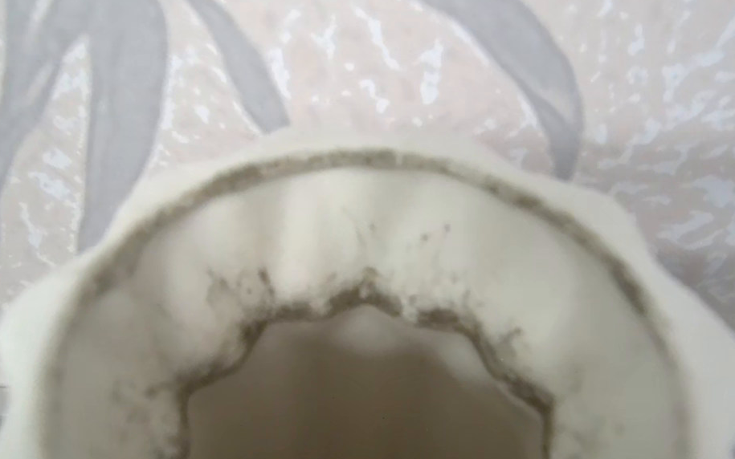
Prompt: Pick the farther one: the point at (396, 24) or the point at (70, 170).
Options: the point at (70, 170) | the point at (396, 24)
Response: the point at (70, 170)

Prompt: Depth of the point at (205, 64) from the viewer?
Options: 7 cm | 4 cm | 12 cm | 22 cm
Response: 22 cm

Prompt: What distance is the point at (30, 99) from the camera at?
Options: 5 cm | 47 cm | 23 cm | 11 cm
Response: 23 cm

Prompt: The point at (620, 42) or the point at (708, 178): which one is nearer the camera?
Options: the point at (620, 42) | the point at (708, 178)
Response: the point at (620, 42)

Prompt: how far is it the point at (70, 170) to the point at (622, 57)
Options: 43 cm | 24 cm
Response: 24 cm

Prompt: Less than 40 cm from the camera: is that where the point at (622, 57) is?
Options: No | Yes
Response: Yes

